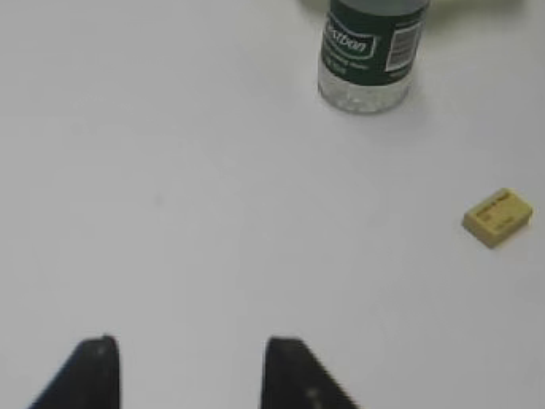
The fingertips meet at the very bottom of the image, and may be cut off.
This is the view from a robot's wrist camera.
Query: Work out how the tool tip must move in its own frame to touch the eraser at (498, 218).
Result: right by 6.9 inches, down by 3.9 inches and forward by 11.6 inches
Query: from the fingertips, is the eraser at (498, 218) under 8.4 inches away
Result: no
